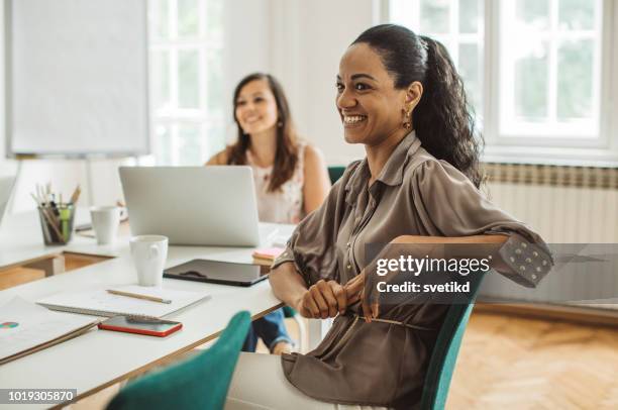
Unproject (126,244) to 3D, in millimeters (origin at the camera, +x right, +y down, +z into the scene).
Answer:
(-540, 118, 2205)

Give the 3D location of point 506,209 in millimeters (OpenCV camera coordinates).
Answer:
(991, 23, 3732)

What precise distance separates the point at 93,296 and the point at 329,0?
2.82 meters

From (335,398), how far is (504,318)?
255 centimetres

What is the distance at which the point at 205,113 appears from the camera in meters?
4.88

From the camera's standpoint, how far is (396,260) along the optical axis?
1.40 meters

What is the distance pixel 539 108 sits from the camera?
12.7ft

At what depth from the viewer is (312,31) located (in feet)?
13.4

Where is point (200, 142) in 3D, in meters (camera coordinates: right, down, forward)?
(-0.72, -0.41, 4.93)

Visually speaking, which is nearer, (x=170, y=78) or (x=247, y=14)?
(x=247, y=14)

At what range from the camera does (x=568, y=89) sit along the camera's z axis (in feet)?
12.5

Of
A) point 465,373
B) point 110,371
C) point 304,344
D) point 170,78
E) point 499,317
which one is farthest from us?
point 170,78

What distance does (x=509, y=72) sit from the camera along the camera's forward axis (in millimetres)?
3883

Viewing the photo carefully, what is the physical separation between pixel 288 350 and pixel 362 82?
136cm

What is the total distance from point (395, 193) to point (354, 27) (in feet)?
8.54

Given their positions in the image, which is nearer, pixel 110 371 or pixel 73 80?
pixel 110 371

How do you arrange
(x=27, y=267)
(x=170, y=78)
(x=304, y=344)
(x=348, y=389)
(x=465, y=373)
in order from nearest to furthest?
(x=348, y=389) → (x=27, y=267) → (x=304, y=344) → (x=465, y=373) → (x=170, y=78)

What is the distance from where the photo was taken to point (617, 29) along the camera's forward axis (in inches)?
137

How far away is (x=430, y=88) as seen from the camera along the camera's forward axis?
5.28 ft

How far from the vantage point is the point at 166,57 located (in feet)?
16.3

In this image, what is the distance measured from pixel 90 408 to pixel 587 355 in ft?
6.76

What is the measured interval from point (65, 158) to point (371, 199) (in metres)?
2.91

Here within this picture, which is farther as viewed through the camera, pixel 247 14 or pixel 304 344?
pixel 247 14
